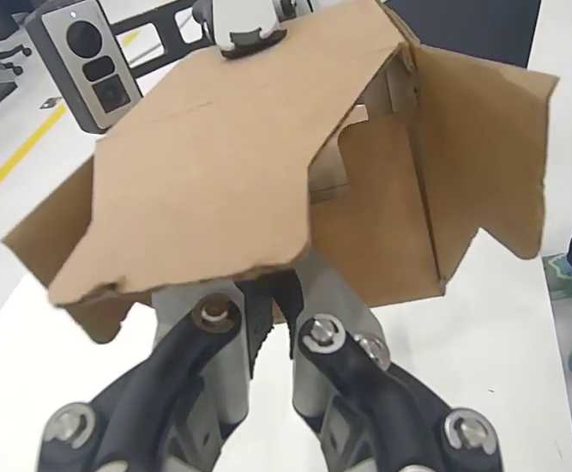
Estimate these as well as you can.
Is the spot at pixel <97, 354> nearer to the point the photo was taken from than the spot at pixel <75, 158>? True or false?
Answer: true
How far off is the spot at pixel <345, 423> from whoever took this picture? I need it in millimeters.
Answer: 82 millimetres
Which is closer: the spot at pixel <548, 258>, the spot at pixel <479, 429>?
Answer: the spot at pixel <479, 429>
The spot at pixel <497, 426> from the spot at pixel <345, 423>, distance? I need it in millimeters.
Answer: 288 millimetres
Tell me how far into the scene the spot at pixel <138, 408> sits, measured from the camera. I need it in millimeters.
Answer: 72 millimetres
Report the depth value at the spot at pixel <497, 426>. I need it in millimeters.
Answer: 308 millimetres
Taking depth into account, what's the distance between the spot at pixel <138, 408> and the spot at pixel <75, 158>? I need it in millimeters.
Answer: 2106 millimetres
